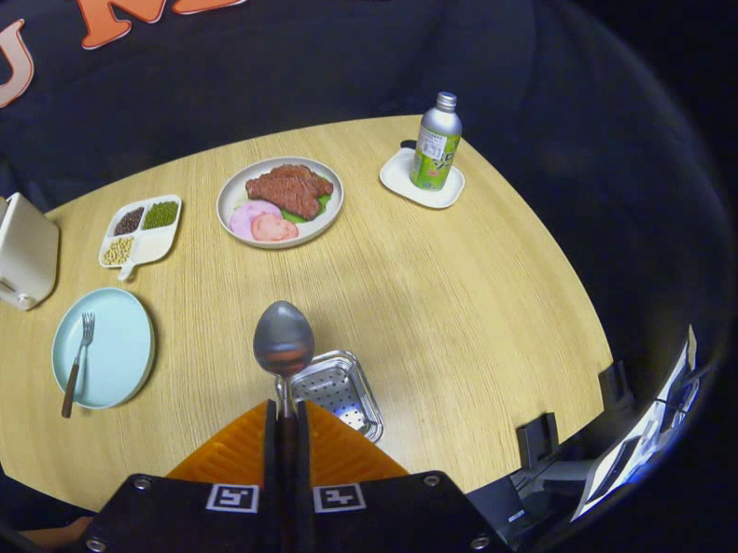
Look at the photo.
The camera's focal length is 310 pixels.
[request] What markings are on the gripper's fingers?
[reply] They have square black-and-white markers on them.
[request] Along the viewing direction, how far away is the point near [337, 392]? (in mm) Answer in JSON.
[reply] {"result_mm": 310}
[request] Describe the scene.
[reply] A gripper holds a spoon over a light wooden table with a dark cloth behind it. On the table are a plate of meat and sliced vegetables, a blue plate with a fork, a divided dish of beans, a bottle on a white tray and a metal tray. Part of a cream appliance is visible at the left edge.
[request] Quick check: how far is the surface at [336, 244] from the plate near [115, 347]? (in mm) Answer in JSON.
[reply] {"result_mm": 368}
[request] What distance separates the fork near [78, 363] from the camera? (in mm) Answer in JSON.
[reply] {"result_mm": 266}
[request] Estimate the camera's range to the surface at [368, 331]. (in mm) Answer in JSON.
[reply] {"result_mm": 366}
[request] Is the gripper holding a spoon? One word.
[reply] Yes
